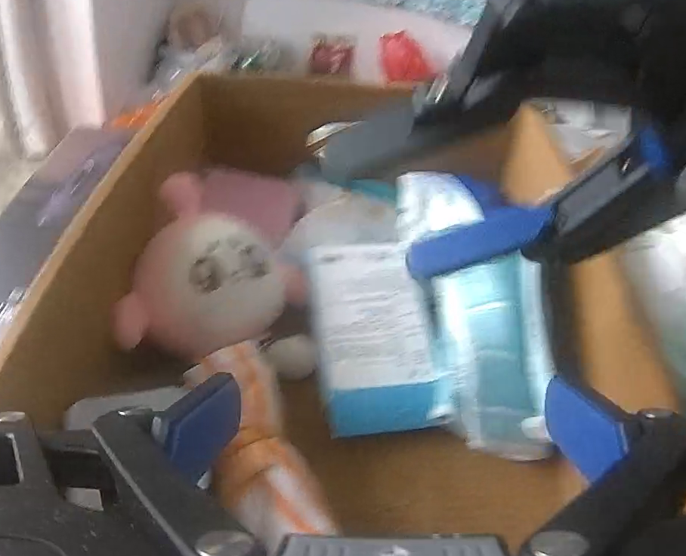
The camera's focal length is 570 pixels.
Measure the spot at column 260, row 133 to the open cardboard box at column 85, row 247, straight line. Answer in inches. about 8.8 in
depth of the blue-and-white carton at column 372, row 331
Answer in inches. about 13.8 in
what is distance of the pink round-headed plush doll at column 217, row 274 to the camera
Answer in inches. about 13.2 in
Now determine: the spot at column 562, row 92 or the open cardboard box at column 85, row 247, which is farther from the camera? the open cardboard box at column 85, row 247
